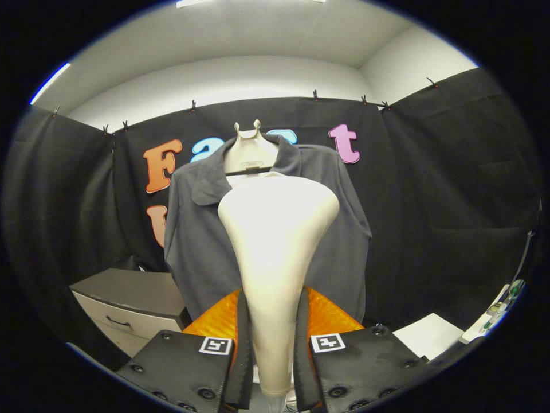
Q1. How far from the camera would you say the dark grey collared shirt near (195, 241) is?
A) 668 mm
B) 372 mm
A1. B

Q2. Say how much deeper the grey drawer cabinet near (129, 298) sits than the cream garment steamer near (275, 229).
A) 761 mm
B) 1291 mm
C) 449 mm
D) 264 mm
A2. D

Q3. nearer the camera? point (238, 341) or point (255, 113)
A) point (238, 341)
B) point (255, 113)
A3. A

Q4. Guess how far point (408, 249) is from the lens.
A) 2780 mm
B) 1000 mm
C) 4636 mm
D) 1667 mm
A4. B

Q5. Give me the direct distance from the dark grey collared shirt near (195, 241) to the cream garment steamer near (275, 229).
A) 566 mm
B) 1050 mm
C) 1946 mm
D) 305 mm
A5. D

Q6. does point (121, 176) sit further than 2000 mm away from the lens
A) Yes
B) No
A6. B

